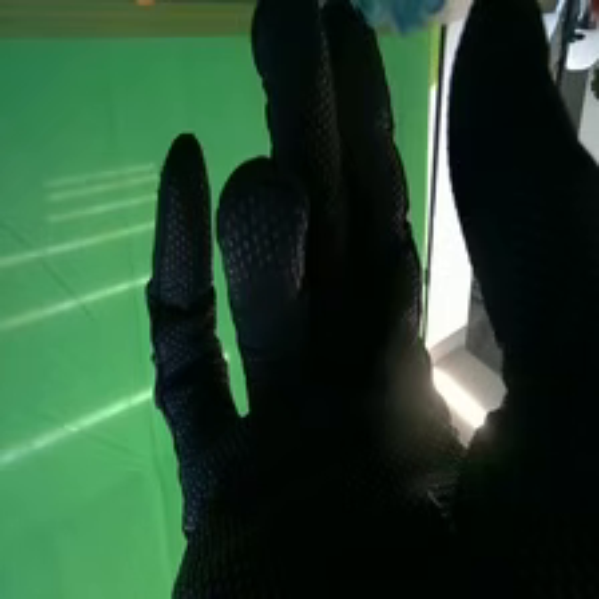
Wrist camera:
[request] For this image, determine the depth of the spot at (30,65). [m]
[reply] Depth: 0.556 meters.
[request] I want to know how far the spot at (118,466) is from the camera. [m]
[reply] The depth is 0.750 meters.
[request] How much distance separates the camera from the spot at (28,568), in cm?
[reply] About 70.4 centimeters from the camera.
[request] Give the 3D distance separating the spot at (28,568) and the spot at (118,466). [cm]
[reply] Estimated: 22.3 centimeters.
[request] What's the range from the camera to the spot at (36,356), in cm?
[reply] Approximately 63.5 centimeters.
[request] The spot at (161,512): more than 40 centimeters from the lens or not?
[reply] Yes
